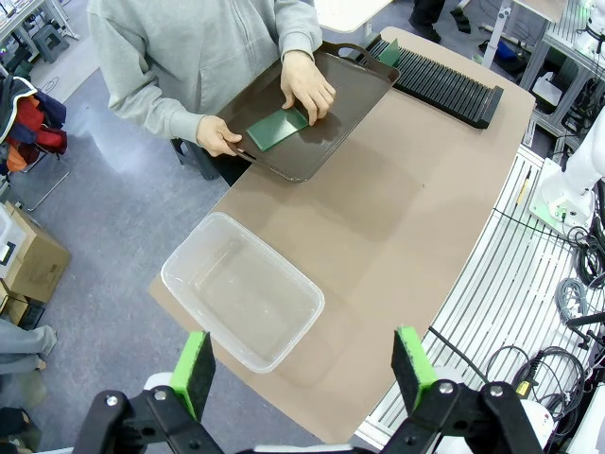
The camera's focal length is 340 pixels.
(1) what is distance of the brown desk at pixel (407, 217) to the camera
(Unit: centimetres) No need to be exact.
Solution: Depth: 80 centimetres.
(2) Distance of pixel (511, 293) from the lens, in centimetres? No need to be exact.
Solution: It's 82 centimetres away.
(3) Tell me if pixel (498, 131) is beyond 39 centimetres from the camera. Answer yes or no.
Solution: yes
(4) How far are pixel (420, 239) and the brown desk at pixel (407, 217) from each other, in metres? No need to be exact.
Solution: About 0.06 metres apart.
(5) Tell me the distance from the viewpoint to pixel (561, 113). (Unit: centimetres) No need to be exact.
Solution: I'd estimate 158 centimetres.
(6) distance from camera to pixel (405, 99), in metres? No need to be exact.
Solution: About 0.93 metres.
